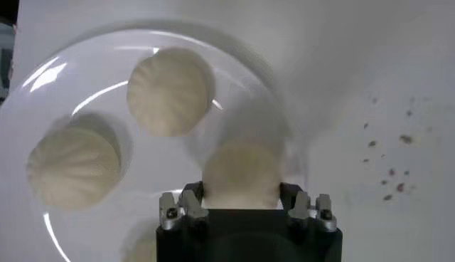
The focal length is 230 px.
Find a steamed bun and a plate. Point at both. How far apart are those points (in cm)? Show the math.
Steamed bun: at (73, 166), depth ≈ 20.1 cm
Plate: at (72, 92), depth ≈ 23.5 cm
Difference in the image plane ≈ 7.4 cm
Depth difference = 23.5 − 20.1 = 3.4 cm
Total distance = √(difference in the image plane² + depth difference²) = √(7.4² + 3.4²) = 8.1 cm
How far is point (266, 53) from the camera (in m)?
0.259
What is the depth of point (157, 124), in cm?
21.5
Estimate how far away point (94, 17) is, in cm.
25.2
